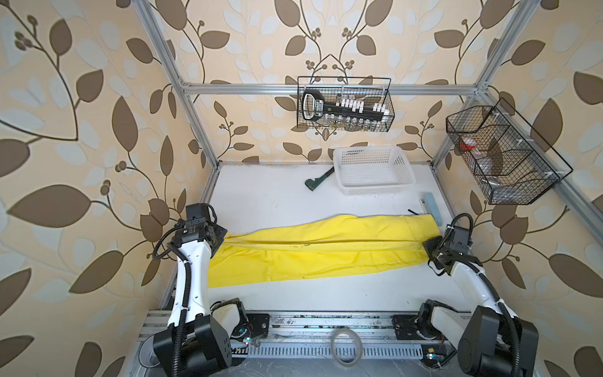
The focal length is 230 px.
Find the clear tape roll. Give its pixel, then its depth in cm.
(359, 346), 68.6 cm
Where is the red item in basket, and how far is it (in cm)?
(463, 145), 83.6 cm
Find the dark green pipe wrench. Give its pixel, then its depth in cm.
(311, 184), 113.1 cm
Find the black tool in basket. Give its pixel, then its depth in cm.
(315, 106), 86.6 cm
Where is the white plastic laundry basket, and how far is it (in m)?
(372, 170), 1.207 m
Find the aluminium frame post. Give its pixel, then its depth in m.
(525, 8), 0.719 m
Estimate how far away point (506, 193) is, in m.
0.66
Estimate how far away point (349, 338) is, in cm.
73.8
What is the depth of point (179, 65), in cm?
88.4
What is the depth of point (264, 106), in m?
1.01
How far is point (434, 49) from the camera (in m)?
0.84
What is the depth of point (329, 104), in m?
0.86
